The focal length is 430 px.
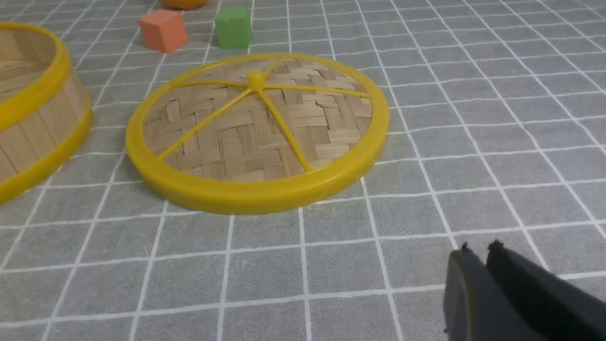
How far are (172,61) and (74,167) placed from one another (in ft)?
0.627

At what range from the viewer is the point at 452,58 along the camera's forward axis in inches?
18.40

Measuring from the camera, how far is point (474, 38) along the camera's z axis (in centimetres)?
50.2

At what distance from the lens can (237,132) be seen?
330 mm

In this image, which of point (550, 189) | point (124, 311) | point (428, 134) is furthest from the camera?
point (428, 134)

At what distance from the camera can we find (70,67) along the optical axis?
0.372m

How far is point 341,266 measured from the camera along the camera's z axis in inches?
10.63

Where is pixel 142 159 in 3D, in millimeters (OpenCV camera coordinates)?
(-128, -14, 327)

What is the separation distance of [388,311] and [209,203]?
0.142m

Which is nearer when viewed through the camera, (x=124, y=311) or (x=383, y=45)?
(x=124, y=311)

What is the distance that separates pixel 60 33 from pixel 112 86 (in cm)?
19.9

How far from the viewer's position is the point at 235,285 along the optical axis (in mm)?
264

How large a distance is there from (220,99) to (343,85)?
0.110 meters

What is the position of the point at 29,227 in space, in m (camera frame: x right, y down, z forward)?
(-0.202, 0.035, 0.308)

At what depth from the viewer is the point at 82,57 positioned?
517mm

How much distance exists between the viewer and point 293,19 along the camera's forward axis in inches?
22.54

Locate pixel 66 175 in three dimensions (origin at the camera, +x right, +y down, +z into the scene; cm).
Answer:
(-19.7, -0.2, 34.8)

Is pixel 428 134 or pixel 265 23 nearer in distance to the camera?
pixel 428 134

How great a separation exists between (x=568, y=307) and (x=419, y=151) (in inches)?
10.81

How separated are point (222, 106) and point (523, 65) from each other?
0.314m

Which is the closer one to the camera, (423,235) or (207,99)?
(423,235)

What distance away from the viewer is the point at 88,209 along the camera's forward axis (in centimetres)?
31.9

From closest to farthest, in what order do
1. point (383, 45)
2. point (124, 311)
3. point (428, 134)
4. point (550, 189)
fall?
point (124, 311) < point (550, 189) < point (428, 134) < point (383, 45)
